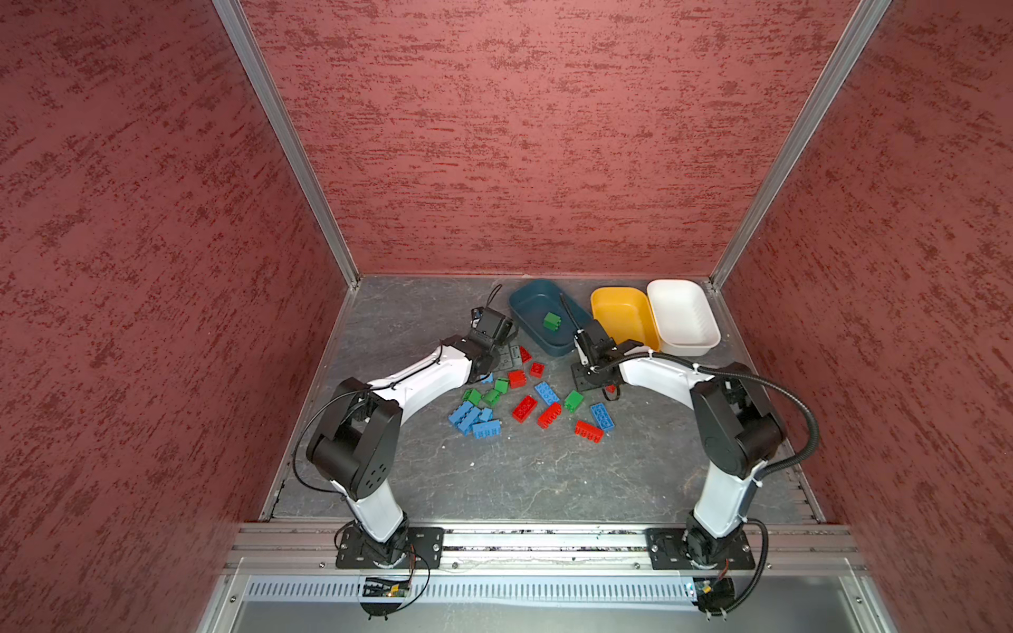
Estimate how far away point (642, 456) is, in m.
0.881
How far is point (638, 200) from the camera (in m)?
1.037
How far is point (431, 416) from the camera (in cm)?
94.3
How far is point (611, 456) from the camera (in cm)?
88.4
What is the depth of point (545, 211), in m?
1.063
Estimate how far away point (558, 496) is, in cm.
82.7
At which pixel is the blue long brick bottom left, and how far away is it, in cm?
(481, 430), 89.0 cm
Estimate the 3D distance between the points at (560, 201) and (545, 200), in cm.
3.9
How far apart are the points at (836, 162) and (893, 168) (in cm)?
13.6
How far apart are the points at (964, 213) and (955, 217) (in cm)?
1.4
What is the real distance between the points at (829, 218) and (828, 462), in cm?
53.2
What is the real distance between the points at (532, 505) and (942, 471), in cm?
69.5
